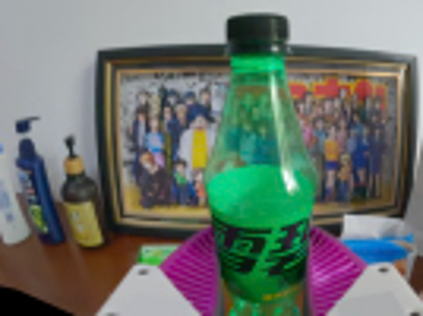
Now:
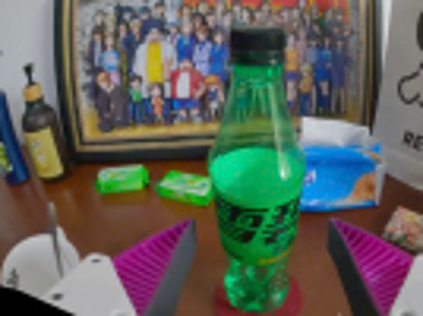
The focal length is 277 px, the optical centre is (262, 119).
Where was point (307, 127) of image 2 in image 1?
[348, 224]
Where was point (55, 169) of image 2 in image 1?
[94, 238]
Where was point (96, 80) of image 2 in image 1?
[139, 159]
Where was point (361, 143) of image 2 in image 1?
[395, 234]
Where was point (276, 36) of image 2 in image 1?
moved
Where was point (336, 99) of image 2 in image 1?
[371, 185]
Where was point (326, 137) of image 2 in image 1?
[364, 231]
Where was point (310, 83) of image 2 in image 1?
[349, 172]
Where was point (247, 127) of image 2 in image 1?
moved
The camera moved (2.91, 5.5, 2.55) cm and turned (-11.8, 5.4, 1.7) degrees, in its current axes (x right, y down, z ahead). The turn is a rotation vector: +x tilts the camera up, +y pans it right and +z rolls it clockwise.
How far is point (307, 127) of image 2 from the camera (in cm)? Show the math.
In image 1: (348, 224)
Lens distortion: too large to triangulate
Depth ≈ 35.0 cm
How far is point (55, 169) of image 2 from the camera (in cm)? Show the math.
In image 1: (94, 238)
Lens distortion: too large to triangulate
Depth ≈ 37.2 cm
